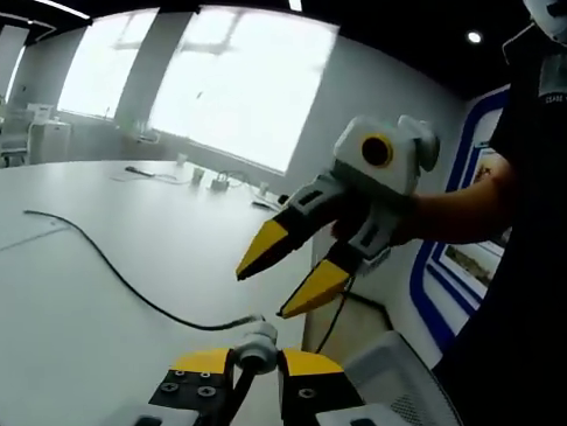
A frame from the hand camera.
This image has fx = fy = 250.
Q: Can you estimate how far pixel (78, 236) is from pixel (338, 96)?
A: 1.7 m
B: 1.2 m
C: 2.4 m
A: C
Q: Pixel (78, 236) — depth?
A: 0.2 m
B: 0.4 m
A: B
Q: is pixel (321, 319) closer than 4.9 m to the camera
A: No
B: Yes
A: B
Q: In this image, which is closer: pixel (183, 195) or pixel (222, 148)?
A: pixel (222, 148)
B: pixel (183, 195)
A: B
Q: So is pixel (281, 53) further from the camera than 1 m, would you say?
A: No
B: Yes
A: B
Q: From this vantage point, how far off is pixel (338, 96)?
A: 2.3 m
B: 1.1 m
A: A
